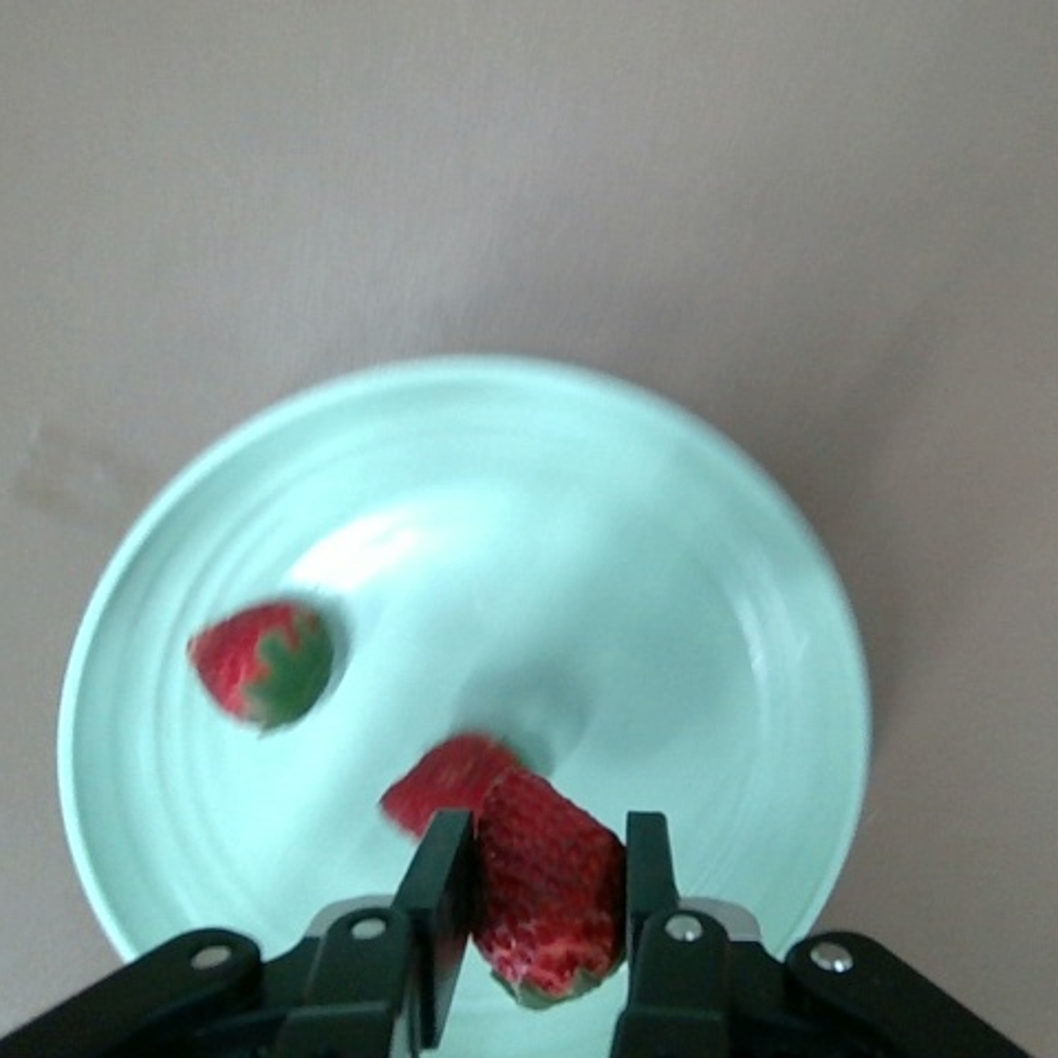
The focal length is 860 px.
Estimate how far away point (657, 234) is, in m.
0.22
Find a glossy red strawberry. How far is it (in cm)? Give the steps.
Location: (457, 770)
Endpoints: (405, 829), (495, 739)
Size in pixels = √((495 - 405)² + (829 - 739)²) = 127 px
True size ≈ 3.0 cm
Depth = focal length × true size / size in pixels = 860 × 3.0 / 127 = 20.3 cm
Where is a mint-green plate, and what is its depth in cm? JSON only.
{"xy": [545, 560], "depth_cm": 21.8}
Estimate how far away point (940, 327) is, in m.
0.23
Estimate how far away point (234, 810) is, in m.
0.21
